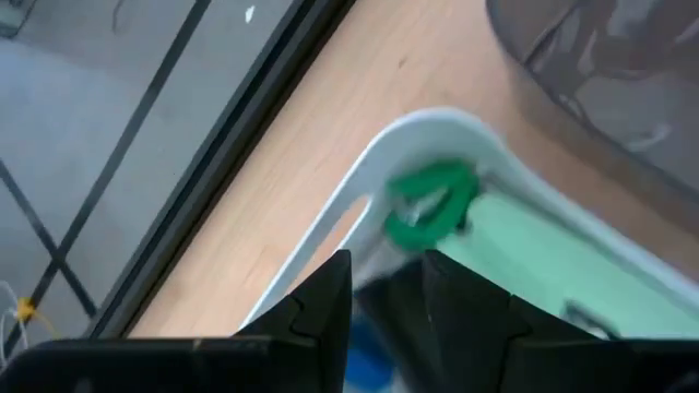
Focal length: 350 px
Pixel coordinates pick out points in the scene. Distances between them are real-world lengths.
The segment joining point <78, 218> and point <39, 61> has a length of 30.9in.
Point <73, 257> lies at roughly 55.1in from the camera.
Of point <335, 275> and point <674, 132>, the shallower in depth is point <335, 275>.
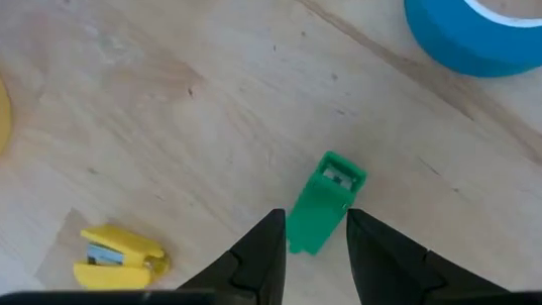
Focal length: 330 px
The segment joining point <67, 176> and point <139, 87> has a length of 2.3in.
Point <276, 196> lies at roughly 5.2in from the camera.
